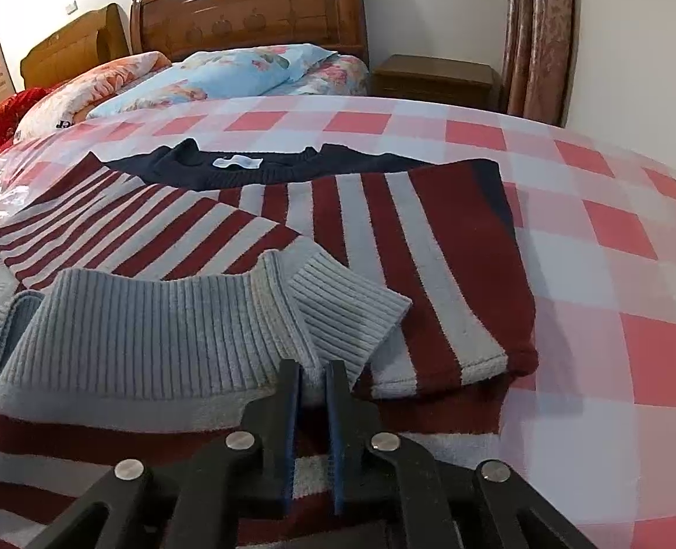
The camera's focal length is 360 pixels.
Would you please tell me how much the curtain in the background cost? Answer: Sorry, I can't tell from the photo.
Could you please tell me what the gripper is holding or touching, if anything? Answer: The gripper's tips appear to be at the grey ribbed edge of the striped garment.
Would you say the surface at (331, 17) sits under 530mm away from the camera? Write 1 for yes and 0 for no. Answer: 0
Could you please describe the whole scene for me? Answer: A dark red and grey striped garment with grey ribbed edging lies partly folded on a red and white checked cloth, with a dark gripper in front of it. In the background there is a bed with floral bedding, wooden headboards, a low brown wooden cabinet and a brown curtain.
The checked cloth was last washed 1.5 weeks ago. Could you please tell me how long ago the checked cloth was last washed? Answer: The checked cloth was last washed 1.5 weeks ago.
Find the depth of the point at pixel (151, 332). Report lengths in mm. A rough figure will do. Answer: about 126mm
